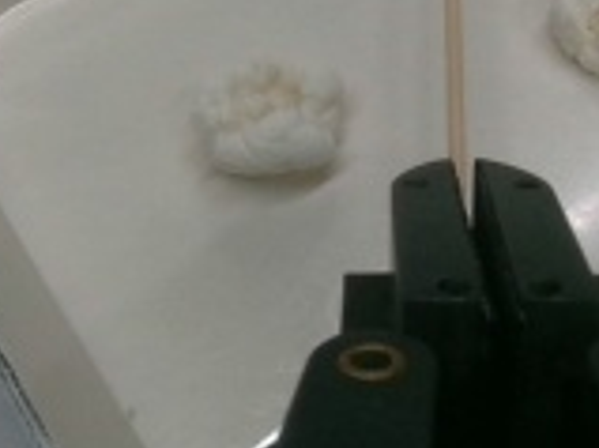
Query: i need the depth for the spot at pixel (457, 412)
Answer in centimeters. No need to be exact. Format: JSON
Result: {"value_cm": 8}
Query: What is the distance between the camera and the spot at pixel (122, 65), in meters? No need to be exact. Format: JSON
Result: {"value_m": 0.15}
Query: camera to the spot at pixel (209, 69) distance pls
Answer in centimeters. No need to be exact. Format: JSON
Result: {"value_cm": 15}
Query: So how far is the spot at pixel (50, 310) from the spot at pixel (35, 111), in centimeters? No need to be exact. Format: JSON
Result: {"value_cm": 4}
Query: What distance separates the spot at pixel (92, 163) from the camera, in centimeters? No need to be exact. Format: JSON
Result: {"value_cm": 14}
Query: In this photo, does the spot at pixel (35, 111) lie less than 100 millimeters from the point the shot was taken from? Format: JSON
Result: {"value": false}
